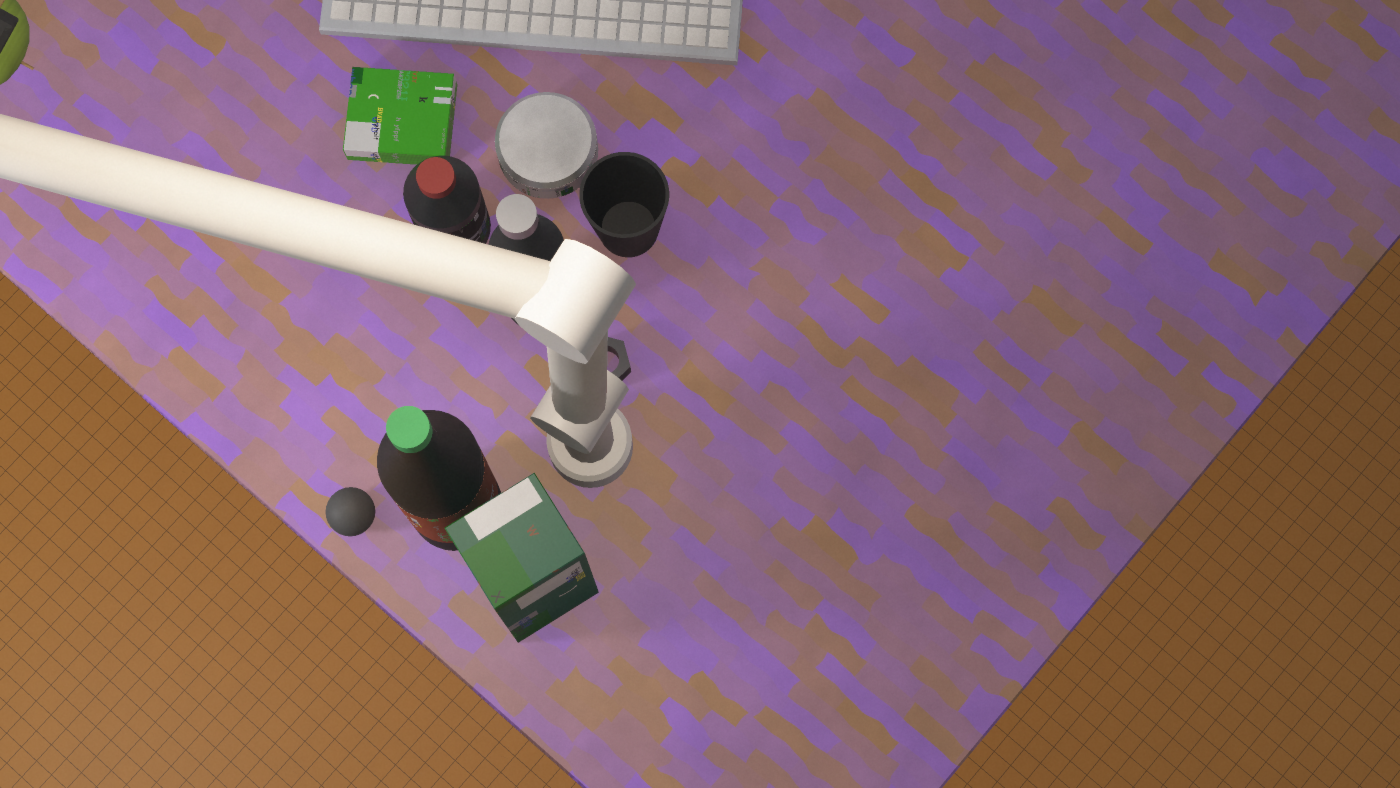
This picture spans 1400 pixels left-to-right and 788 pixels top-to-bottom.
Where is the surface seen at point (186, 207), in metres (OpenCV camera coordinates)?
(-0.321, -0.116, 1.434)

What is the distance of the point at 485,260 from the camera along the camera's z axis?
1.400 metres

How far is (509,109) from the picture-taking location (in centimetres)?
191.7

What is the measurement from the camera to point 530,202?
1.692m

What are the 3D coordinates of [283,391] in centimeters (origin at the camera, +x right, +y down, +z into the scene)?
(-34.4, -0.2, 189.8)

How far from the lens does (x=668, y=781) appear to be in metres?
1.824

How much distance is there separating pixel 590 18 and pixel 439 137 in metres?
0.167

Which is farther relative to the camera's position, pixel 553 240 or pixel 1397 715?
pixel 1397 715

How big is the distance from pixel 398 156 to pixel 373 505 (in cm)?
29.8

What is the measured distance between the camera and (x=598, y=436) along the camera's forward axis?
1719 mm

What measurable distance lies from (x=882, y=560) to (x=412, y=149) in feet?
1.700

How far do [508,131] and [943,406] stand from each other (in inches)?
16.81

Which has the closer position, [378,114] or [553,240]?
[553,240]

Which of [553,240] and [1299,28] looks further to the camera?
[1299,28]

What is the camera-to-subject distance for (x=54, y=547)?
2527 millimetres

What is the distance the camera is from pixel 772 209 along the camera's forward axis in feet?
6.334

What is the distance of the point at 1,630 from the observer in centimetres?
250.7

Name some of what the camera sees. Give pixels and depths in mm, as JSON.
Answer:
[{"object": "bottle", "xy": [433, 471], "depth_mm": 1649}]
